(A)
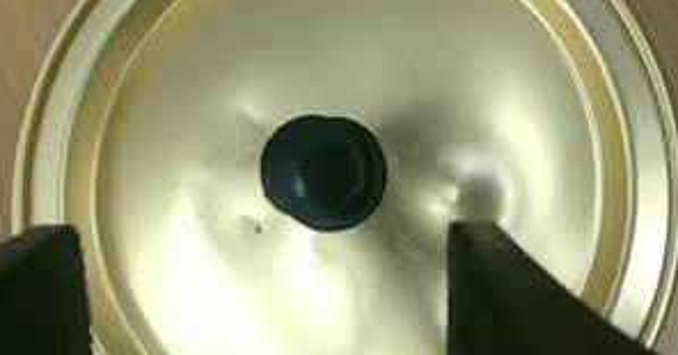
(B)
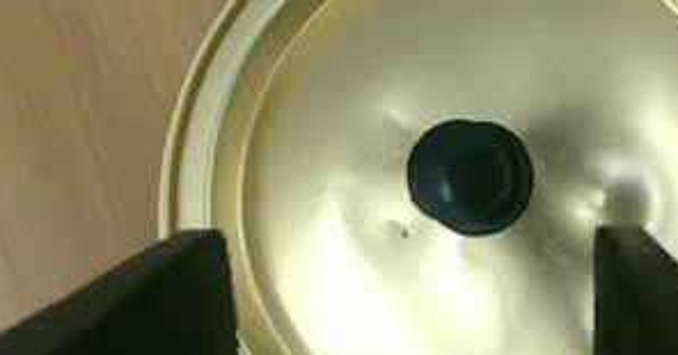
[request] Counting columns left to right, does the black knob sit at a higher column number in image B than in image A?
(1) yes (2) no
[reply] 1
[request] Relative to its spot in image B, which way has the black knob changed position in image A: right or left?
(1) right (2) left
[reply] 2
